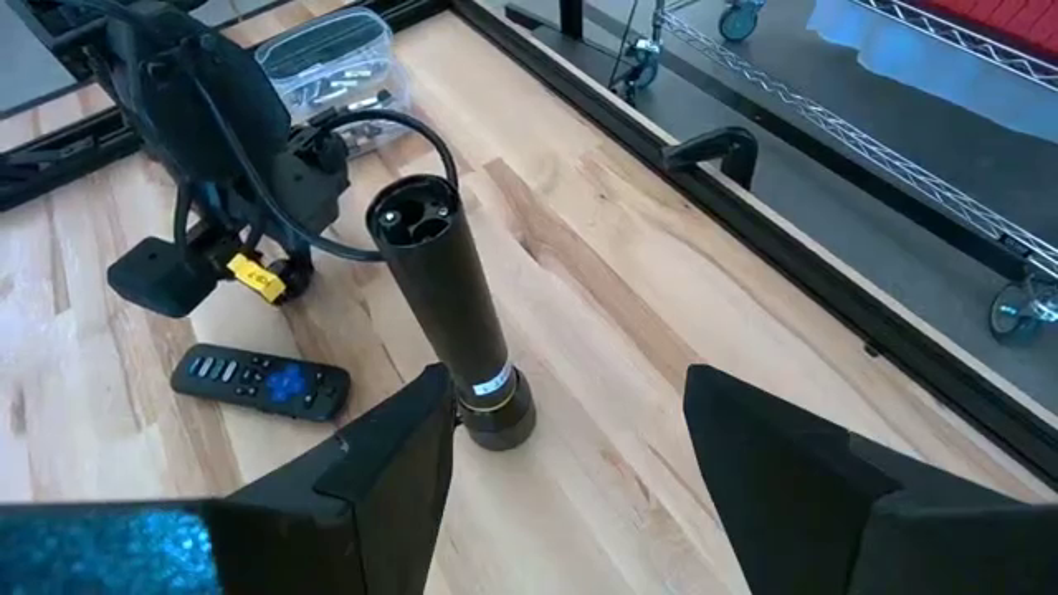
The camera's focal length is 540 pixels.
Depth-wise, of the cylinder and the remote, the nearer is the cylinder.
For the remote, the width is 4.0cm.
